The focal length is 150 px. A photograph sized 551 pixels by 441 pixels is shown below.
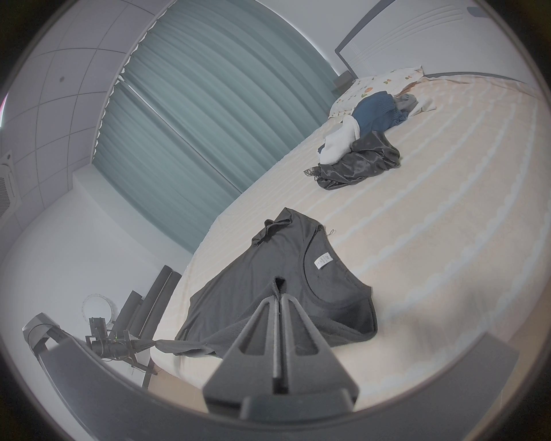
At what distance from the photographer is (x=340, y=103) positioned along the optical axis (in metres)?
0.812

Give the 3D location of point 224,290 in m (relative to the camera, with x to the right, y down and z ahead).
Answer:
(-0.156, 0.216, 0.424)

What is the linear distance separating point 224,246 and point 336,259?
60.9 centimetres

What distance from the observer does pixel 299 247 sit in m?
0.327

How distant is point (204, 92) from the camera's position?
3.855ft

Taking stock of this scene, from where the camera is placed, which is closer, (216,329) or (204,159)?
(216,329)

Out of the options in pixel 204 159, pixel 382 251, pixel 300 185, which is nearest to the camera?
pixel 382 251

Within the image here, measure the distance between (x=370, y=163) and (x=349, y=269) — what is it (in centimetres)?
23.9

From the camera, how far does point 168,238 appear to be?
223.9 cm

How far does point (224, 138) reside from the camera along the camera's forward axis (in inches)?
58.20

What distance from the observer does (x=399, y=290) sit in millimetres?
139

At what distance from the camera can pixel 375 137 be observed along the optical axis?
10.76 inches

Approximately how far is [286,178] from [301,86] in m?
1.243

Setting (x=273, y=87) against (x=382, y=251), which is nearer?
(x=382, y=251)

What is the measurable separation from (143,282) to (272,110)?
280.9 cm

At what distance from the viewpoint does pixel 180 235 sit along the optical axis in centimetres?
221.8

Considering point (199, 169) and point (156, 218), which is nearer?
point (199, 169)

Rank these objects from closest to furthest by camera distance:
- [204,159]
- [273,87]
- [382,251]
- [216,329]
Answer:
1. [382,251]
2. [216,329]
3. [273,87]
4. [204,159]

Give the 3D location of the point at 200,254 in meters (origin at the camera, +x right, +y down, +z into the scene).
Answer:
(-0.564, 0.255, 1.036)

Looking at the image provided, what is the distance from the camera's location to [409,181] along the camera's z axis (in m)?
0.216

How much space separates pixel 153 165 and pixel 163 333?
195.9cm

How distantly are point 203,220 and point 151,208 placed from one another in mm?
911

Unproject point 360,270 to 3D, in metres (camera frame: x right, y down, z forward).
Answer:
(0.128, 0.074, 0.197)
